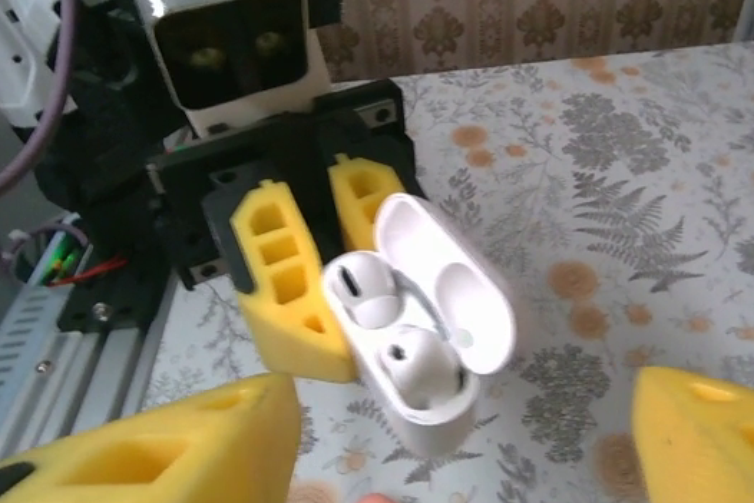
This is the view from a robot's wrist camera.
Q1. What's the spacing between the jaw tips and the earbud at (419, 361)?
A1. 4 cm

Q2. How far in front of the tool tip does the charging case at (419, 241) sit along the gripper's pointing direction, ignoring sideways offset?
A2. 6 cm

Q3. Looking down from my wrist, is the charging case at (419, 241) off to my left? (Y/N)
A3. Y

